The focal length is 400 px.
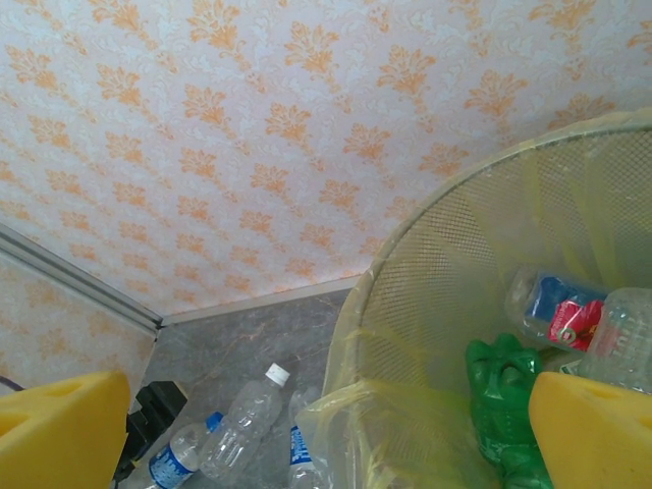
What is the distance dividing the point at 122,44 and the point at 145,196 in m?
0.23

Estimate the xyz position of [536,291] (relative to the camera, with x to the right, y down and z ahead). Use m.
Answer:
(0.164, 0.040, 0.315)

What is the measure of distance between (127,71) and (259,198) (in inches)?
8.52

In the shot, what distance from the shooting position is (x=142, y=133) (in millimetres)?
492

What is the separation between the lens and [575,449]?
0.08 meters

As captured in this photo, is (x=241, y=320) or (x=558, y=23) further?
(x=241, y=320)

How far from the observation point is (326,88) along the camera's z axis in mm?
415

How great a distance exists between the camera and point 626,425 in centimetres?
6.7

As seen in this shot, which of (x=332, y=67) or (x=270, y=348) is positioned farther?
(x=270, y=348)

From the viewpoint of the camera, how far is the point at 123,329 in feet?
2.78

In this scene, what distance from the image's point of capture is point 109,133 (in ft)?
1.63

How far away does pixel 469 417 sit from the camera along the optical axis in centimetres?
33.4

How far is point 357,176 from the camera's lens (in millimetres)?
507

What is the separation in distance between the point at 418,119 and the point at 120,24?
0.32 meters

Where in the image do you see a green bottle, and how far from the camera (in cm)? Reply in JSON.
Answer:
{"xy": [499, 382], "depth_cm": 31.8}

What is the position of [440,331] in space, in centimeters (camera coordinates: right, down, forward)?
(8.5, 7.0, 30.7)

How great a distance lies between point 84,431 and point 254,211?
516mm

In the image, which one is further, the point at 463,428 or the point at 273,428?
the point at 273,428
